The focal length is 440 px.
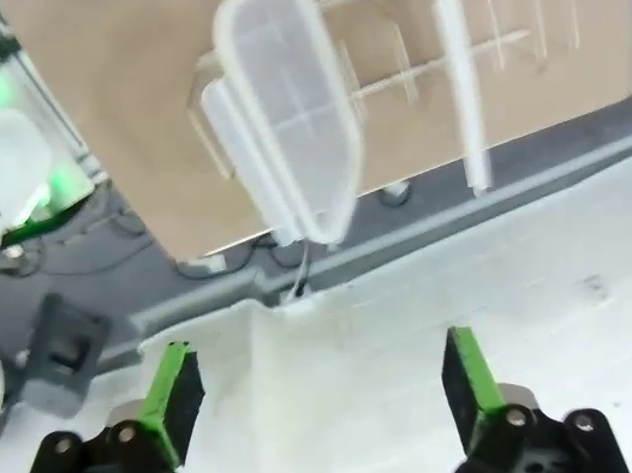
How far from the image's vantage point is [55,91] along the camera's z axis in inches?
13.66

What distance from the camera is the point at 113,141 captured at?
39.1cm

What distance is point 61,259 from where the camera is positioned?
1.56 metres

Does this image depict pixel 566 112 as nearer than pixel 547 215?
Yes

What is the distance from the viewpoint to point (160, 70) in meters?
0.36

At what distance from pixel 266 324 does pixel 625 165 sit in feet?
5.49

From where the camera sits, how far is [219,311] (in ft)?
5.86

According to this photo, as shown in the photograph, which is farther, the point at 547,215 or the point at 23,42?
the point at 547,215

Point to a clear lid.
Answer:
[291, 127]

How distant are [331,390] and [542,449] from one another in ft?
4.70

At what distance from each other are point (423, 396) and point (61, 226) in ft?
3.78

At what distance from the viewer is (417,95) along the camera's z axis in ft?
1.32

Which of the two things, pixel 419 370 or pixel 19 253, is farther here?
pixel 419 370

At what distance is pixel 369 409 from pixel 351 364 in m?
0.18

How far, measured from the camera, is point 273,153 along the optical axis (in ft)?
0.84

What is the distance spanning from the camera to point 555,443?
83 mm

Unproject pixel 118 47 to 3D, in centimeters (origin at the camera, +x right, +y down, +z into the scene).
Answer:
(-17.4, -16.8, 33.4)

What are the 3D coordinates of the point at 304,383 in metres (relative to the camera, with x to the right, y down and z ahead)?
(-0.040, 0.517, 1.482)
